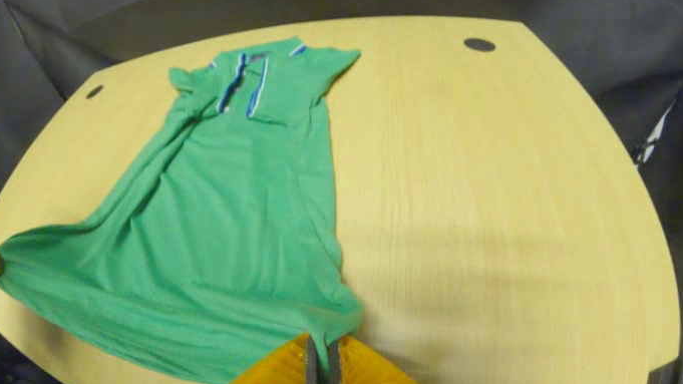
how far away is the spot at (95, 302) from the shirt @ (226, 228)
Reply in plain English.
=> Around 6.2 inches, point to point.
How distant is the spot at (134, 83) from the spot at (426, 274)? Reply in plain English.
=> Just about 26.4 inches.
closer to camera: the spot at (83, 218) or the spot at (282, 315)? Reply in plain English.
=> Looks like the spot at (282, 315).
